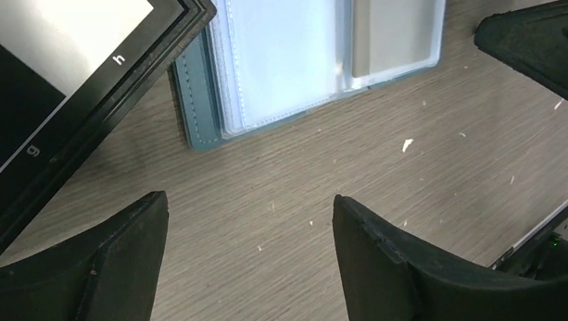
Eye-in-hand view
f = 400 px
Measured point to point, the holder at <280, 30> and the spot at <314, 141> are 66 millimeters apart.
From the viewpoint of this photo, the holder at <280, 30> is 156 millimeters away.
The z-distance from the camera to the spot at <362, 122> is 223 millimeters.
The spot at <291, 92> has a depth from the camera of 169 millimeters.
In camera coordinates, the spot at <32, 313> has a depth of 58 millimeters.
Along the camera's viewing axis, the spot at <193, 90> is 147 millimeters out.
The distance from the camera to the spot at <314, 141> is 205 millimeters.
